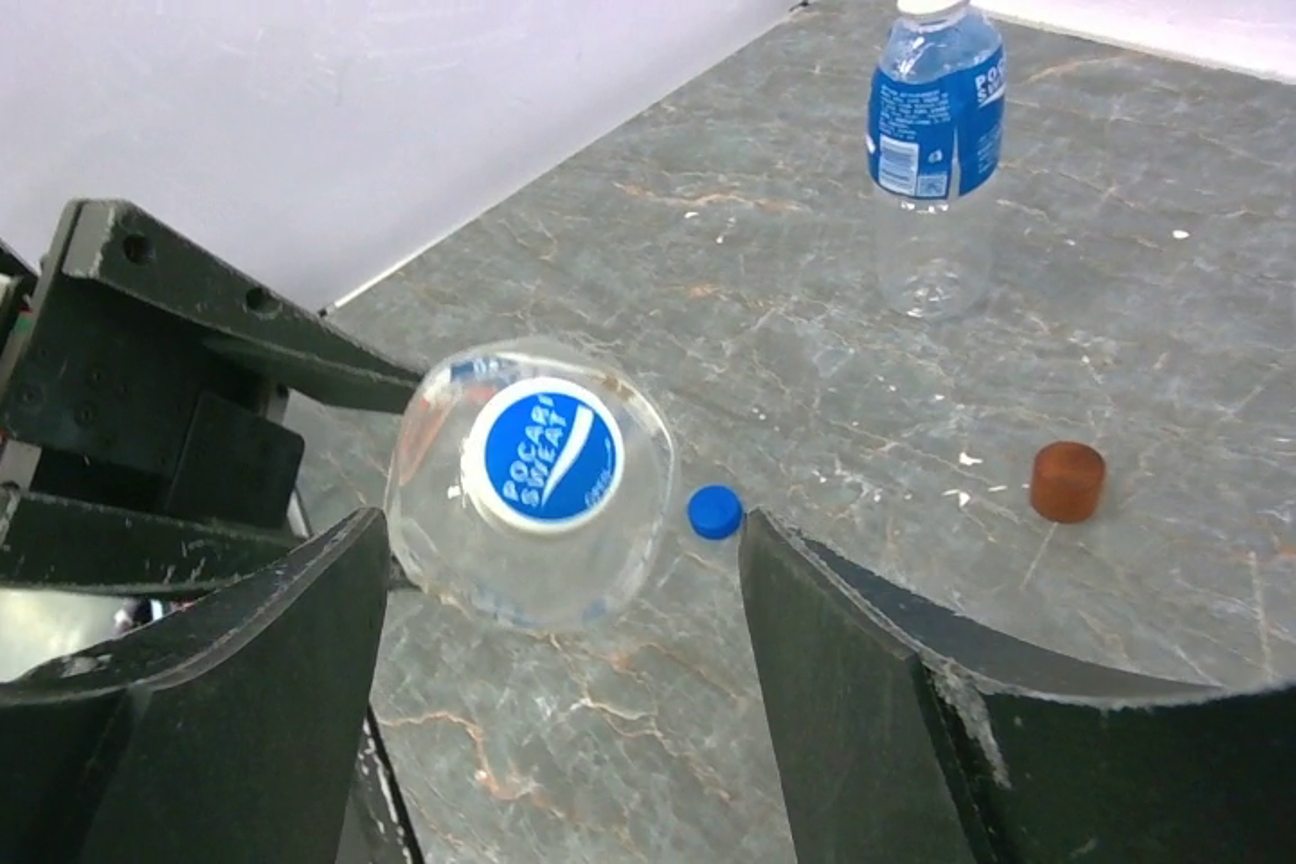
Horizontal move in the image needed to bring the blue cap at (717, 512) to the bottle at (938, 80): right.
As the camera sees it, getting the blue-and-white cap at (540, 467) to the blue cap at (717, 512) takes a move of 87 millimetres to the right, 37 millimetres down and 293 millimetres forward.
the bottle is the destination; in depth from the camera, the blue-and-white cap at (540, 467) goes farther
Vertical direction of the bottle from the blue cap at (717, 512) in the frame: up
